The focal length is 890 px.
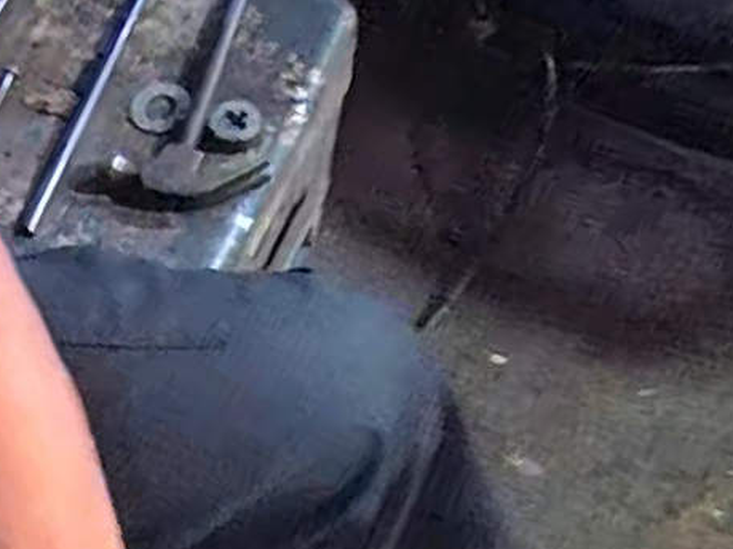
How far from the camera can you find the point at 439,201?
1106mm

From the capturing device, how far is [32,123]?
61.5cm

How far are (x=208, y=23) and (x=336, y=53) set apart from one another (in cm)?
10.1

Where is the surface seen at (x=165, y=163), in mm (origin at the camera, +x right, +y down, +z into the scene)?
(-134, -74, 577)

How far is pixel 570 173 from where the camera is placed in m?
1.128

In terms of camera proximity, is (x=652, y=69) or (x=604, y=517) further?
(x=652, y=69)

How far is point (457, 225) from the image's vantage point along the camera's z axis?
1093 mm

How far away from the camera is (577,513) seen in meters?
0.924

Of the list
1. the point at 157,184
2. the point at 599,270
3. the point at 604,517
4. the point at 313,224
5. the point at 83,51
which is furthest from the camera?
the point at 599,270

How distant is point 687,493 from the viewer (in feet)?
3.103

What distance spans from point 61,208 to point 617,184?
736 millimetres

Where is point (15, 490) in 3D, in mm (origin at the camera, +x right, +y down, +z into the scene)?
(-132, 82, 314)

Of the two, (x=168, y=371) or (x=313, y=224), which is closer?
(x=168, y=371)

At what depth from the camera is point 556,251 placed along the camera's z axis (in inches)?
41.97

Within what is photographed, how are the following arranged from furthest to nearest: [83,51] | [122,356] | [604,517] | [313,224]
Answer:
[604,517], [313,224], [83,51], [122,356]

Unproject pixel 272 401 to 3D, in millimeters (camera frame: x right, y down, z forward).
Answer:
(-44, 57, 398)

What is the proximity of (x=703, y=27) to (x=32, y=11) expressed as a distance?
0.770 metres

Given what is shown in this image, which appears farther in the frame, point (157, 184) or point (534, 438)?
point (534, 438)

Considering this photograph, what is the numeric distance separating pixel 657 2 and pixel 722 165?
0.657 ft

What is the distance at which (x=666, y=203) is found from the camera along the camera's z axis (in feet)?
3.611

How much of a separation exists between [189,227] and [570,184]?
25.39 inches

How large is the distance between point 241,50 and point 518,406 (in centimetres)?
49.8

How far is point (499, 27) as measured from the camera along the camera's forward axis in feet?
4.149
